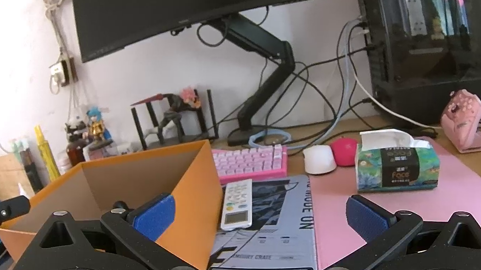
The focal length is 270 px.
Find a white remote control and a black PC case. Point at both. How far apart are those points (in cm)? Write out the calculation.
White remote control: pixel (237, 203), depth ≈ 41.9 cm
Black PC case: pixel (429, 36), depth ≈ 53.3 cm
Difference in the image plane ≈ 57.5 cm
Depth difference = 53.3 - 41.9 = 11.4 cm
Total distance = sqrt(difference in the image plane^2 + depth difference^2) = sqrt(57.5^2 + 11.4^2) = 58.6 cm
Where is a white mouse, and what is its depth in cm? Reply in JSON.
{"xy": [319, 159], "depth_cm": 50.0}
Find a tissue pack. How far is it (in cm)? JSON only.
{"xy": [395, 165], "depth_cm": 36.1}
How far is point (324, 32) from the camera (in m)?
0.728
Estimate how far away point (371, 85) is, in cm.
74.2
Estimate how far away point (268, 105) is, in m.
0.816
